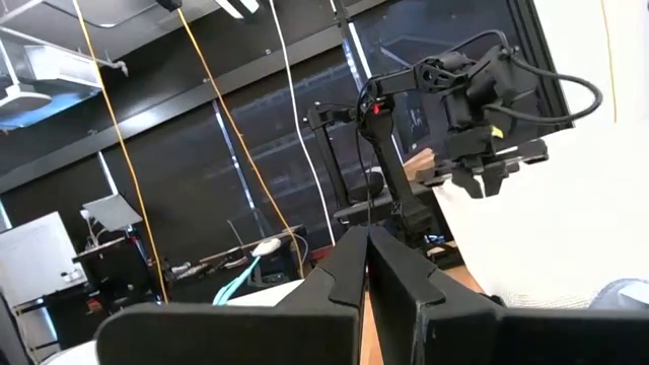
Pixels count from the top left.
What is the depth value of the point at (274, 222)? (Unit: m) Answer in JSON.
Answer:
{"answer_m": 3.14}
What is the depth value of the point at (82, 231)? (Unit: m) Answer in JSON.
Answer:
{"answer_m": 3.22}
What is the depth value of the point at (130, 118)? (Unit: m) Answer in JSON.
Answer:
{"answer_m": 3.17}
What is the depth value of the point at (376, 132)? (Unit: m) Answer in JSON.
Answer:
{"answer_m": 0.75}
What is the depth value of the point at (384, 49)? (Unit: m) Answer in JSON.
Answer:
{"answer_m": 2.89}
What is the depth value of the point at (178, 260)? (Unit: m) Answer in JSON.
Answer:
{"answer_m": 3.21}
